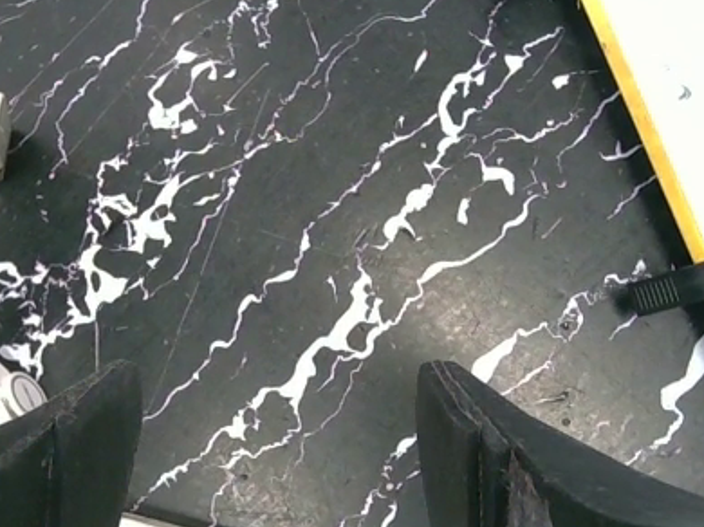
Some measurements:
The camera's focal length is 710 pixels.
From the camera, how far is pixel x=161, y=203? I need it in centimetres. Answer in JSON.
Answer: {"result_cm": 32.0}
For this image, is the camera closer to pixel x=421, y=296 or not, when compared with pixel x=685, y=284? Answer in JSON.
Answer: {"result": false}
What depth would a depth sensor at the camera report for pixel x=244, y=383? I need it in centimetres. Answer in JSON.
Answer: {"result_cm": 30.2}
What's the distance from my viewpoint to pixel x=408, y=331? I need it in centimetres. Answer in JSON.
Answer: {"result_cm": 29.7}
